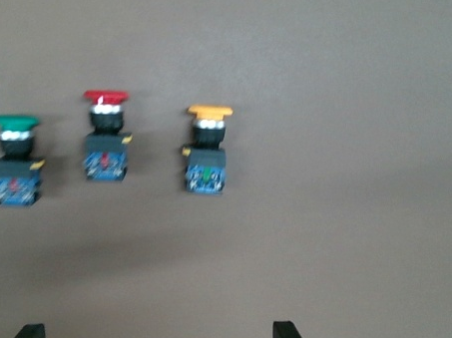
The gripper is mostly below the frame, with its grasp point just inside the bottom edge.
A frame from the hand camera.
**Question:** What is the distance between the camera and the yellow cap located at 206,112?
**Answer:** 33.6 cm.

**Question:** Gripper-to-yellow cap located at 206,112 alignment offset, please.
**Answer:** Right: 3.1 cm and up: 10.6 cm.

